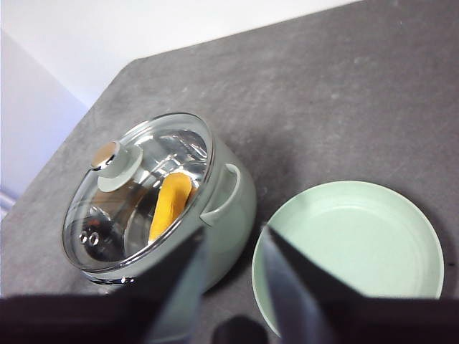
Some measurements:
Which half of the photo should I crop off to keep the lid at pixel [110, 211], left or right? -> Right
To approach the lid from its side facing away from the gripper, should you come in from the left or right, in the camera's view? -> Left
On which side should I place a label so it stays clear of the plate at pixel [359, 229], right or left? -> Left
